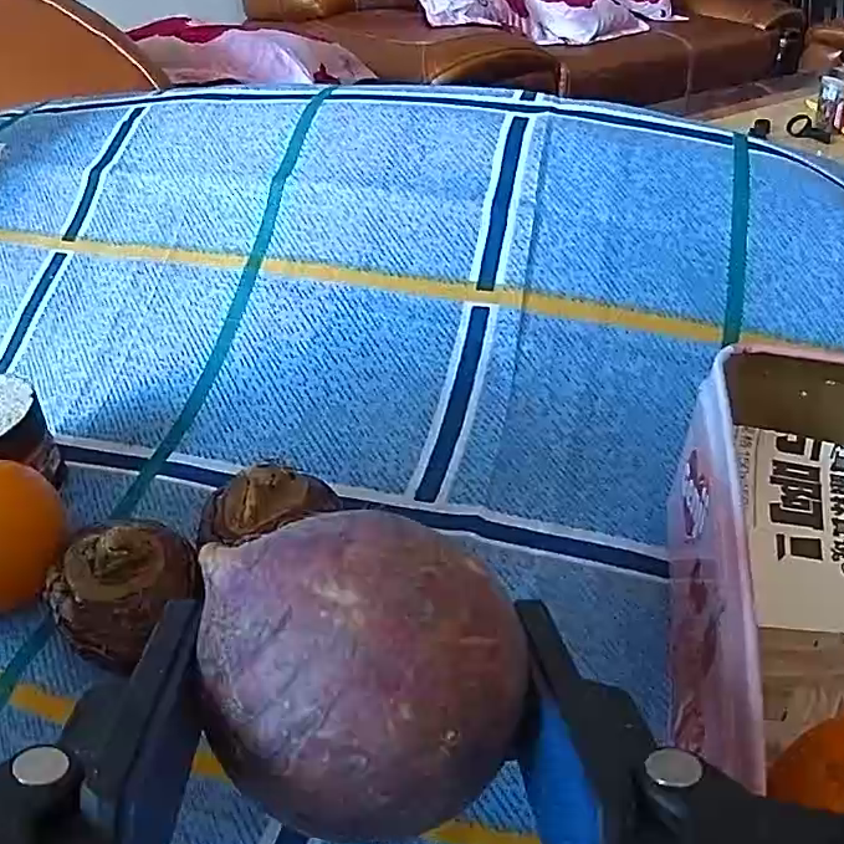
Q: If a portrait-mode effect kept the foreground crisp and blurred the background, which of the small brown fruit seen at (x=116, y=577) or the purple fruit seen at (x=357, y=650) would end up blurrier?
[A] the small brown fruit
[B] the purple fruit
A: A
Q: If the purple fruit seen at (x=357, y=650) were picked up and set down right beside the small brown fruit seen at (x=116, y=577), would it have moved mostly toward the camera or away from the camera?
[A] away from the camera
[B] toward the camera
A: A
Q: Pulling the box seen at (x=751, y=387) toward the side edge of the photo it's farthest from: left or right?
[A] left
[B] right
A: A
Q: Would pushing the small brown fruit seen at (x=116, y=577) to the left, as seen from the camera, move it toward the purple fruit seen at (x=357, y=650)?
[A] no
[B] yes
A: A
